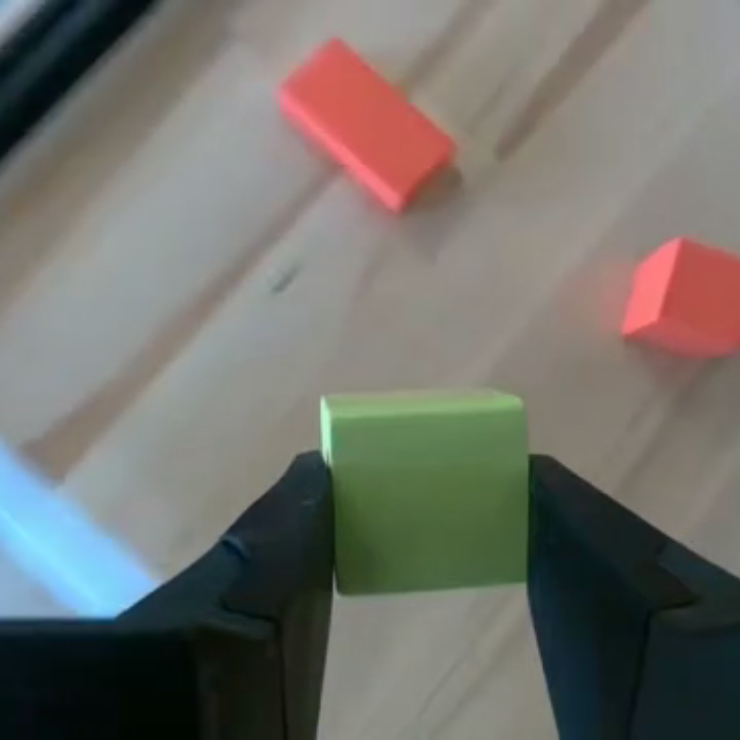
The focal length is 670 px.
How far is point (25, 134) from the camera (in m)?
0.244
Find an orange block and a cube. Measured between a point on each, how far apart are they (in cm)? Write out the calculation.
Orange block: pixel (346, 105), depth ≈ 23.5 cm
Cube: pixel (428, 455), depth ≈ 10.0 cm
Offset in the image plane ≈ 10.8 cm
Depth offset = 23.5 − 10.0 = 13.5 cm
Distance = √(offset in the image plane² + depth offset²) = √(10.8² + 13.5²) = 17.3 cm
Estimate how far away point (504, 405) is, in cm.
10.1
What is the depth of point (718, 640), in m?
0.055
